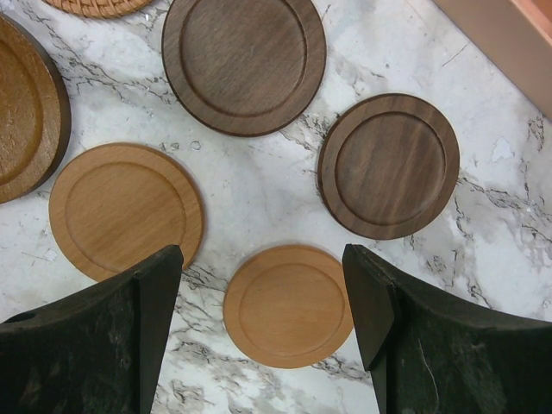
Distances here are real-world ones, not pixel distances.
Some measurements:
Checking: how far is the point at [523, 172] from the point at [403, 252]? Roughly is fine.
Looks like 0.09m.
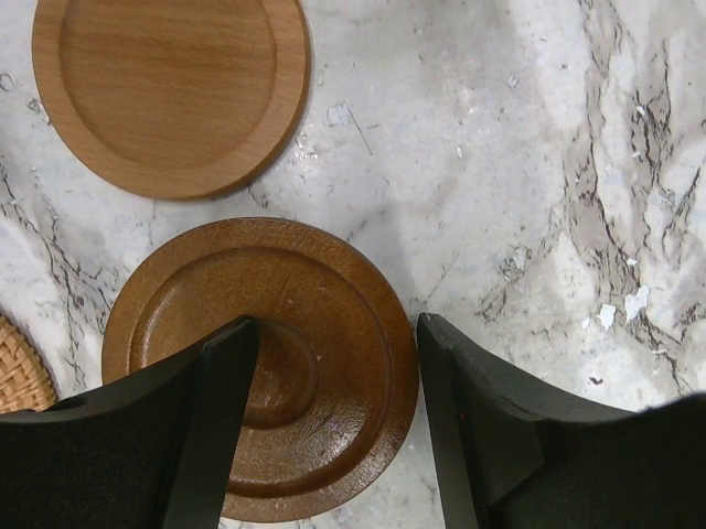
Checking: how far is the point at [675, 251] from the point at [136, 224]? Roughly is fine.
Looks like 0.19m.
